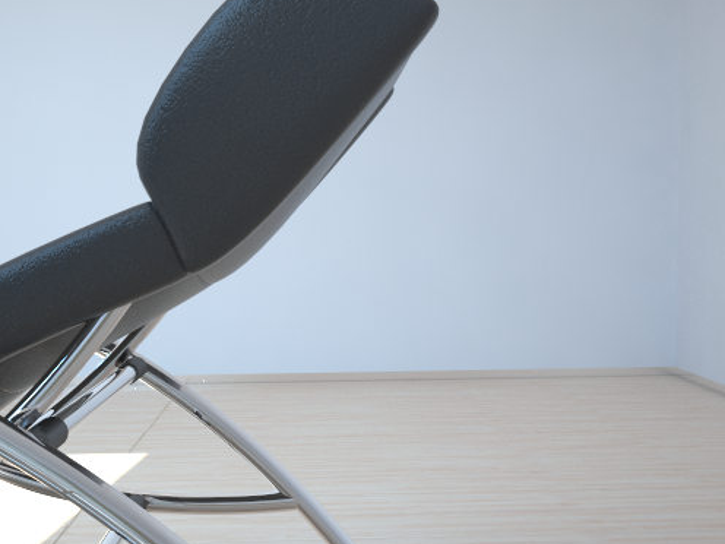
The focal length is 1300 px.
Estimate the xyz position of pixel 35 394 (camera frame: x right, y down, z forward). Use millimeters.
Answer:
(-308, 116, 1228)

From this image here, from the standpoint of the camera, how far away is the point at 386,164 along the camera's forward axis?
6.03 m

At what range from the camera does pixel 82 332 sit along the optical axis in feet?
4.03

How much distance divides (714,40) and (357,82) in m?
4.67

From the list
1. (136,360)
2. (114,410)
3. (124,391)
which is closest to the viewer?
(136,360)

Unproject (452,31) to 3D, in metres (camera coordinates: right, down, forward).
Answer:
(0.41, -1.09, 6.02)

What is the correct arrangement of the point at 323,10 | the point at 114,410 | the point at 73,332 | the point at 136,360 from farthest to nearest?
1. the point at 114,410
2. the point at 136,360
3. the point at 73,332
4. the point at 323,10

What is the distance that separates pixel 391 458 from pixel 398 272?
2161 millimetres

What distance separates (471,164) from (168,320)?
1574mm

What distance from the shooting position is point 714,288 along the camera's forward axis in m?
5.51

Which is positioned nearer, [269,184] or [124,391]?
[269,184]

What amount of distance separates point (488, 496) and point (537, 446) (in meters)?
0.80

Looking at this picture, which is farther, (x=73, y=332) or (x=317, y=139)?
(x=73, y=332)

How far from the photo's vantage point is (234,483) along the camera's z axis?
360 centimetres

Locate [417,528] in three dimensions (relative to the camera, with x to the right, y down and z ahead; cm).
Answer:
(13, 60, 301)

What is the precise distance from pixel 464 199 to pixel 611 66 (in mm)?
915

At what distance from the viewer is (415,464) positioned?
3856 millimetres

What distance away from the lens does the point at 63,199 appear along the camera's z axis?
19.6 ft

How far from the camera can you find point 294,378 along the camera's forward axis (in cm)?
604

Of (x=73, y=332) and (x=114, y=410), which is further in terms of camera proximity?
(x=114, y=410)

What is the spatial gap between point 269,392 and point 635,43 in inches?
91.7

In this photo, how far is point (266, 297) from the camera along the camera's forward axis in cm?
603

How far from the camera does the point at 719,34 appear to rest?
5461 mm
